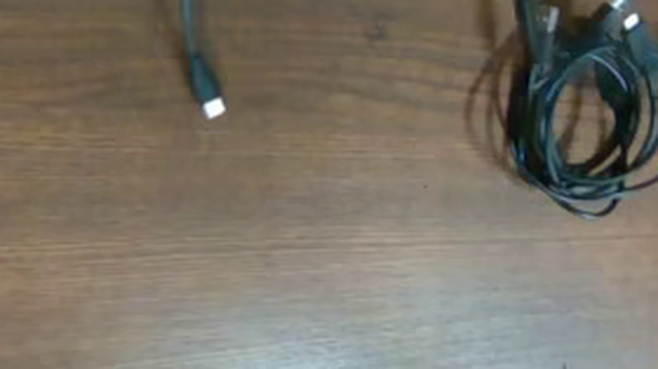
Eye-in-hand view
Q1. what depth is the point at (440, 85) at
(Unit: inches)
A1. It's roughly 15.4in from the lens.

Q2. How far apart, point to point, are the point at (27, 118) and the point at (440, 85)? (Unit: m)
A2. My estimate is 0.202m.

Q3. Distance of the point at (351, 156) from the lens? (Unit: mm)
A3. 367mm, roughly.

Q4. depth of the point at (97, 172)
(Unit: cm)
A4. Close to 30.5cm.

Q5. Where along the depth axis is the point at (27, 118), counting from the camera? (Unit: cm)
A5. I'd estimate 28.8cm.

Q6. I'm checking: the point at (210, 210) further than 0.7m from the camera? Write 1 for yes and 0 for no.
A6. 0

